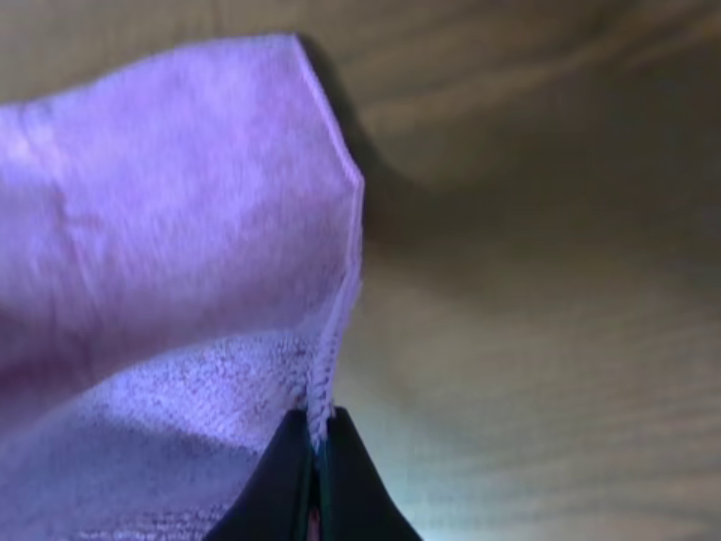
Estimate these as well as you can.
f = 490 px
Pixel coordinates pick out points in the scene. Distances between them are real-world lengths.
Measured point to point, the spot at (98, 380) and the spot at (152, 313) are 4.2 centimeters apart.
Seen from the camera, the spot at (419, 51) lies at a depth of 22.8 centimeters.
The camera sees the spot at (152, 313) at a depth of 22.8 centimeters.
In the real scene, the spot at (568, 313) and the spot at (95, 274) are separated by 21.9 centimeters, point to point.
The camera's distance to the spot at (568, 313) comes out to 20.4 centimeters.
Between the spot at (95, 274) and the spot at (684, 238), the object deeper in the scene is the spot at (95, 274).
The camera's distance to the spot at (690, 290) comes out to 20.0 centimeters.
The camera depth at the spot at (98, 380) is 22.5 centimeters.
